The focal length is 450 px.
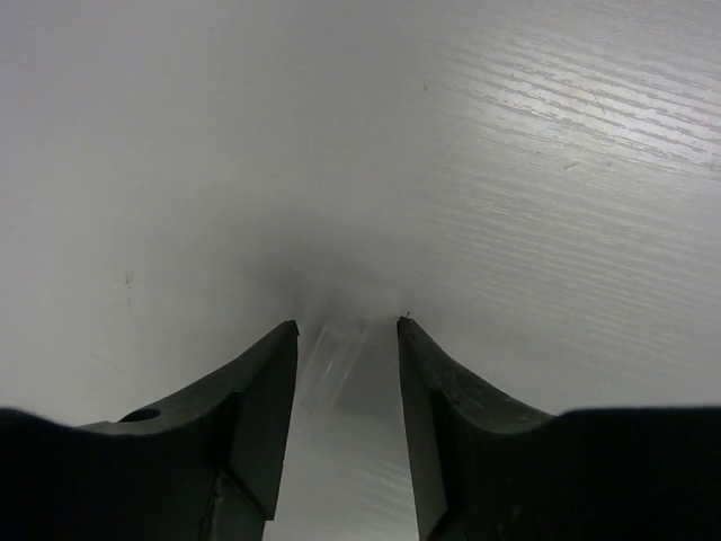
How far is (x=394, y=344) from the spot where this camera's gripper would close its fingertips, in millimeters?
17

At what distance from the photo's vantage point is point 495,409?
0.249 feet

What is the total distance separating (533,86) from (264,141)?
86 millimetres

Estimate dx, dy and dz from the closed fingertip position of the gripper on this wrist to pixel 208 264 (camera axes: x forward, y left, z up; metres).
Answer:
(0.008, 0.049, 0.023)

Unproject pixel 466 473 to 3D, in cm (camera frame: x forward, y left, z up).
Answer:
(4.9, -1.2, -2.2)

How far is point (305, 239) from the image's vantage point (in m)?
0.151

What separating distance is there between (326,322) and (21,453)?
12.2cm

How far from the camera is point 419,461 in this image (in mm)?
90

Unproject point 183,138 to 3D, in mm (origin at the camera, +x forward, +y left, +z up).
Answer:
(151, 61, 46)

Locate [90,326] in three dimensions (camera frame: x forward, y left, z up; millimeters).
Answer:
(169, 104, -20)

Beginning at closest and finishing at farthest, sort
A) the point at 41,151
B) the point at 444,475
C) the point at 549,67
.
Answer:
the point at 444,475, the point at 549,67, the point at 41,151

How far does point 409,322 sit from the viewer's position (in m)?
0.141

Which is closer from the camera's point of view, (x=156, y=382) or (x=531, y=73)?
(x=531, y=73)

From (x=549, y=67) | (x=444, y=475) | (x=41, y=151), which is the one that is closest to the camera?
(x=444, y=475)

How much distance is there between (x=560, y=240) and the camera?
140 mm

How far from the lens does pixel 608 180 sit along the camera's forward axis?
135 mm

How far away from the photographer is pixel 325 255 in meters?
0.151

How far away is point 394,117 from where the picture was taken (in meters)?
0.141

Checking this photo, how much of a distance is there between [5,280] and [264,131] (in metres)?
0.120

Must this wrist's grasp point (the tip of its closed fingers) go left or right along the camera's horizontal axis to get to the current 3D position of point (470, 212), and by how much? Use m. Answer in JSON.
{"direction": "right", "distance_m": 0.040}

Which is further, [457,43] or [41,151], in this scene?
[41,151]

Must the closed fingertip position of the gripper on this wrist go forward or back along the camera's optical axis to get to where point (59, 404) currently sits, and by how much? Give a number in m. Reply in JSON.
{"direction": "forward", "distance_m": 0.028}

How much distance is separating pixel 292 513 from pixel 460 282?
0.360 feet

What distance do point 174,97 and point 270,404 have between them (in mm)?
109

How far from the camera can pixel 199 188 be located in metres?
0.153

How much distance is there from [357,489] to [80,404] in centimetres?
11.5

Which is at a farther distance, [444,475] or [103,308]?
[103,308]
